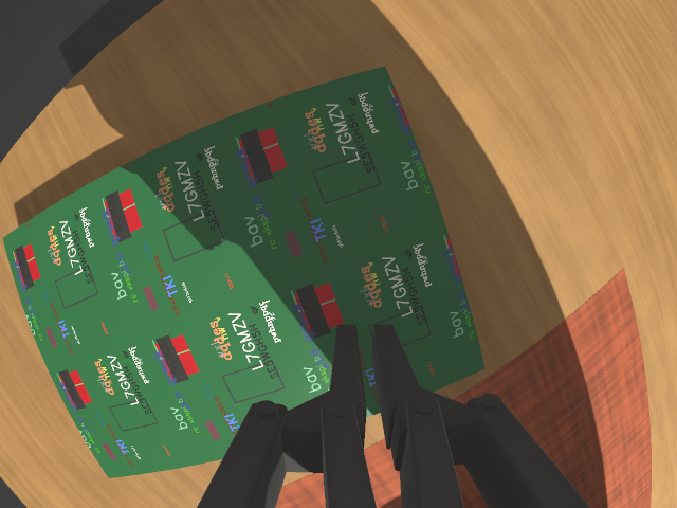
Distance from the surface at (582, 67) to the book at (241, 274)?
(A) 193 millimeters
(B) 138 millimeters
(C) 270 millimeters
(D) 98 millimeters
A
depth from camera for the book at (241, 274)
(A) 245 millimeters
(B) 121 millimeters
B
The surface at (57, 262) is less than 300 millimeters from camera, true?
(A) No
(B) Yes
B
What distance is the surface at (52, 238) from the camera at?
(A) 55 millimeters
(B) 114 millimeters
(C) 237 millimeters
B
Estimate how far the surface at (52, 238) lies from the surface at (554, 448) in the physical scene.
(A) 444 millimeters
(B) 267 millimeters
(C) 160 millimeters
B
At what distance from the camera does the surface at (608, 29) appear?
(A) 85 millimeters
(B) 52 millimeters
(C) 231 millimeters
(D) 141 millimeters
D
I'd like to know the distance between the surface at (152, 241) and the surface at (57, 262).
(A) 31 millimeters
(B) 21 millimeters
(C) 72 millimeters
(D) 48 millimeters
D
Tell which is farther away: the surface at (554, 448) or the surface at (360, 247).
(A) the surface at (554, 448)
(B) the surface at (360, 247)
A
